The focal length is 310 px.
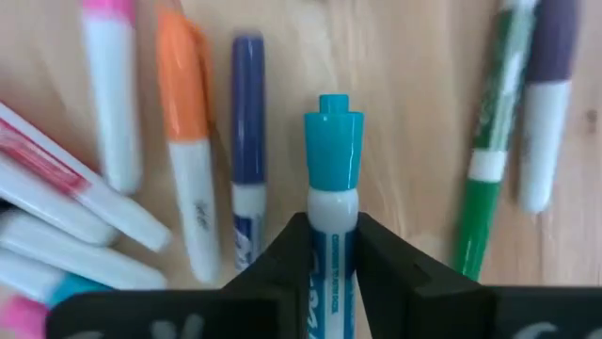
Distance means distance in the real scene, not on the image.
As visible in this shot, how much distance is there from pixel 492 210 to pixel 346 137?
7.1cm

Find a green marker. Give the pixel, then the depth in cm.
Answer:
[491,160], 11.0 cm

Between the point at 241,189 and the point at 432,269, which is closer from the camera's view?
the point at 432,269

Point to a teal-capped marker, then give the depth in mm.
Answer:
(332, 179), 89 mm

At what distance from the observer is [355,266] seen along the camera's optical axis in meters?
0.09

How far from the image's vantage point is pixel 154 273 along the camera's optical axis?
10.5 centimetres

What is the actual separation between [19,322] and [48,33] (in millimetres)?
95

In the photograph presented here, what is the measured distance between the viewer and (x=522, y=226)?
0.13 metres

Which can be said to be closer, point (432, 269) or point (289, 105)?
point (432, 269)

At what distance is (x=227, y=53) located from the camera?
3.83 inches

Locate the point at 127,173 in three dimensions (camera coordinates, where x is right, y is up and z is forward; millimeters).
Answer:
(-56, -1, 97)

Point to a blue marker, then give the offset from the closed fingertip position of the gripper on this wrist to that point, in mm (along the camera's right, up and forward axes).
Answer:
[246, 155], offset (-28, 23, -13)

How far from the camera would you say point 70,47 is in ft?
0.30

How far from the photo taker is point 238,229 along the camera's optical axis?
0.10 m

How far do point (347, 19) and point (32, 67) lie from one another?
9.8 cm

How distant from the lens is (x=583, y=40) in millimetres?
115

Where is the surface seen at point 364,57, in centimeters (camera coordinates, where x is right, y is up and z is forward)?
(2.2, 3.9, 10.4)

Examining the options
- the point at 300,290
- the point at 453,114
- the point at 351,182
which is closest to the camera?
the point at 300,290

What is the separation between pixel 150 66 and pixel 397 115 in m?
0.09

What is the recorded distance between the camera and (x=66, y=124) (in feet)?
0.31
